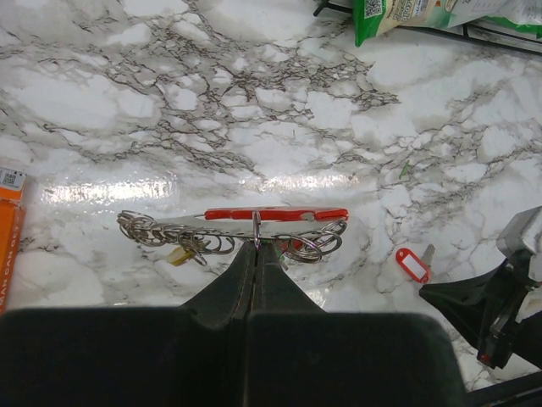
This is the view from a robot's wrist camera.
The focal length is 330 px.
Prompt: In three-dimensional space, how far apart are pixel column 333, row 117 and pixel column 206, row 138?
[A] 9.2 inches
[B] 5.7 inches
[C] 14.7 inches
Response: B

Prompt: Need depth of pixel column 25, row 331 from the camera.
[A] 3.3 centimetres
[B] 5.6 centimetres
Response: A

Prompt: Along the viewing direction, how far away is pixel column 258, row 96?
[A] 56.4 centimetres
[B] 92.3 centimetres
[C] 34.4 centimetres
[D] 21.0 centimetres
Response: C

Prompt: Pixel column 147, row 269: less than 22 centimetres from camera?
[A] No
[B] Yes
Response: A

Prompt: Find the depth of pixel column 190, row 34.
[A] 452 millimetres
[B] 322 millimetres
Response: B

